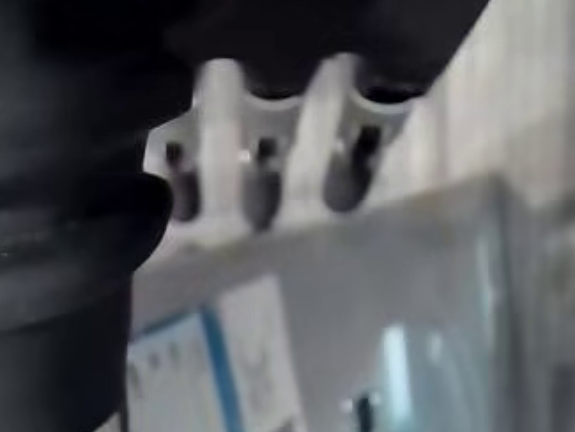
Query: Okay, the surface at (367, 404) versus the surface at (197, 23): which one's closer to the camera?
Result: The surface at (197, 23)
Query: Okay, the surface at (160, 347) versus the surface at (498, 94): which one's closer to the camera?
Result: The surface at (160, 347)
Query: Okay, the surface at (503, 71) versus the surface at (15, 239): which one's closer to the camera?
Result: The surface at (15, 239)
Query: Distance of the surface at (551, 372) from the lens?
Result: ~58.8 cm
Query: What is the Euclidean distance between the surface at (498, 94) and the surface at (160, 347)?
Result: ~52.0 cm
